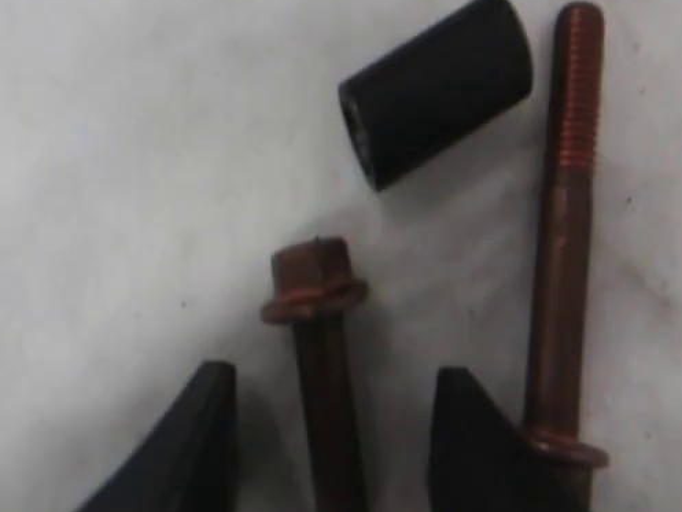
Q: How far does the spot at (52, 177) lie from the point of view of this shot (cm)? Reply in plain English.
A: The depth of the spot at (52, 177) is 10.9 cm.
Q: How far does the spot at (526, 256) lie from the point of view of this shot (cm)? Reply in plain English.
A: The depth of the spot at (526, 256) is 11.4 cm.
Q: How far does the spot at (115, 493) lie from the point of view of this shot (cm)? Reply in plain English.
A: The depth of the spot at (115, 493) is 7.7 cm.
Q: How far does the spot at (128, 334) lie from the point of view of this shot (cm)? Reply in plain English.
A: The depth of the spot at (128, 334) is 11.0 cm.
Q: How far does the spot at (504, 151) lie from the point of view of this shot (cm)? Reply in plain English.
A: The depth of the spot at (504, 151) is 11.2 cm.
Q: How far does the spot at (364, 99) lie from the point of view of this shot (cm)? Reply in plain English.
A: The depth of the spot at (364, 99) is 9.5 cm.
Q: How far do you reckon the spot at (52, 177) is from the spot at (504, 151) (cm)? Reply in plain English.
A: The straight-line distance between the spot at (52, 177) and the spot at (504, 151) is 7.4 cm.
